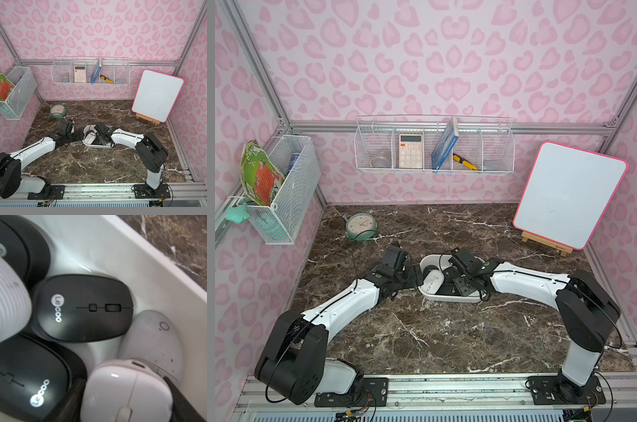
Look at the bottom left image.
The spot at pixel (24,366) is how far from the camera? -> 102 millimetres or so.
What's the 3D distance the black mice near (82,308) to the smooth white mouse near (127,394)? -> Roughly 69 millimetres in a straight line.
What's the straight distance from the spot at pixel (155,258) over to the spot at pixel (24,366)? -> Looks like 122 millimetres.
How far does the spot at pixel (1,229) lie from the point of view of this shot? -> It's about 98 millimetres away.
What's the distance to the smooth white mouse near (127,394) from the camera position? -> Approximately 63 millimetres.
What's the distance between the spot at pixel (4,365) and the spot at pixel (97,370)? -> Roughly 81 millimetres in a straight line.
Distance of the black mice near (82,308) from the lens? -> The camera is 103 millimetres from the black mice near (82,308).
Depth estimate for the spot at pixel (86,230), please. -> Somewhere near 87 millimetres.
